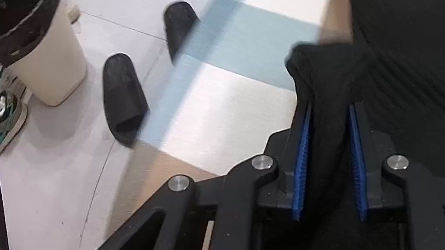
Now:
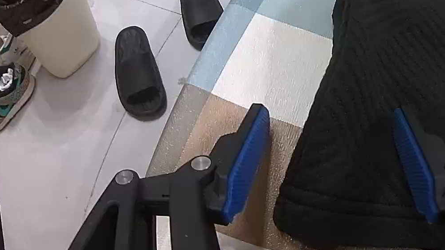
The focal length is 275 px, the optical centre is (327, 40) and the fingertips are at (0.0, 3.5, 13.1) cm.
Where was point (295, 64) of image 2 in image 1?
[247, 117]
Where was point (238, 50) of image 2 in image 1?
[189, 108]
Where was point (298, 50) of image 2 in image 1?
[249, 101]
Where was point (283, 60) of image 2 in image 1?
[233, 113]
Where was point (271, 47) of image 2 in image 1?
[220, 100]
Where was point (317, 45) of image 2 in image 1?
[268, 95]
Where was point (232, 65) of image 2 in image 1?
[183, 124]
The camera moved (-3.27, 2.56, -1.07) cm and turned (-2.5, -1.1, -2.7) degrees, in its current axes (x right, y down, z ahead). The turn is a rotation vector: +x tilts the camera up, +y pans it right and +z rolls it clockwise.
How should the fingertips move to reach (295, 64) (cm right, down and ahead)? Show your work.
Match in image 1: (247, 117)
Lens distortion: too large to triangulate
Depth by eye ≈ 18.4 cm
Right of the camera = (x − centre x) × depth / focal length = (295 − 327) × 18.4 / 275 = -2.1 cm
Down from the camera = (y − centre y) × depth / focal length = (64 − 40) × 18.4 / 275 = 1.6 cm
Offset = (right, down, depth) − fingertips = (-2.1, 1.6, 18.4) − (0.0, 3.5, 13.1) = (-2.1, -1.9, 5.3) cm
Would the fingertips close on that exact spot? no
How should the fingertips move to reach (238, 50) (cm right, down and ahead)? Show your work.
Match in image 1: (189, 108)
Lens distortion: too large to triangulate
Depth by eye ≈ 17.8 cm
Right of the camera ≈ -6.0 cm
Down from the camera ≈ 0.7 cm
Offset = (right, down, depth) − fingertips = (-6.0, 0.7, 17.8) − (0.0, 3.5, 13.1) = (-6.0, -2.8, 4.7) cm
Would the fingertips close on that exact spot? no
